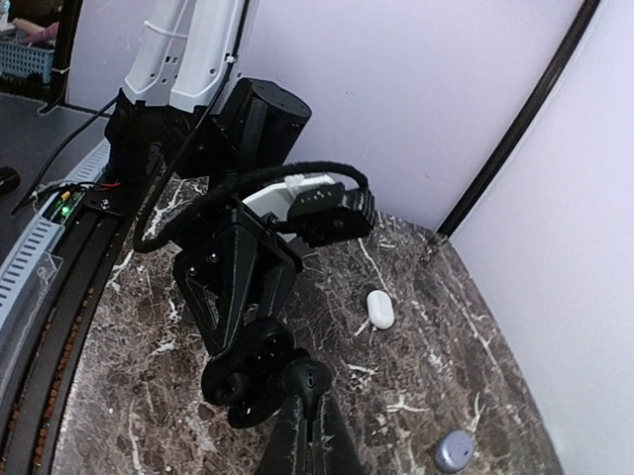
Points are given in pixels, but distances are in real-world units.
Pixel (189, 381) and pixel (420, 111): distance?
approx. 67.8 centimeters

Taking pixel (296, 393) as the closer one, how much farther is pixel (584, 227)?
approx. 42.4 centimeters

Compute the depth difference, pixel (420, 111) minus pixel (189, 381).
approx. 38.9 centimeters

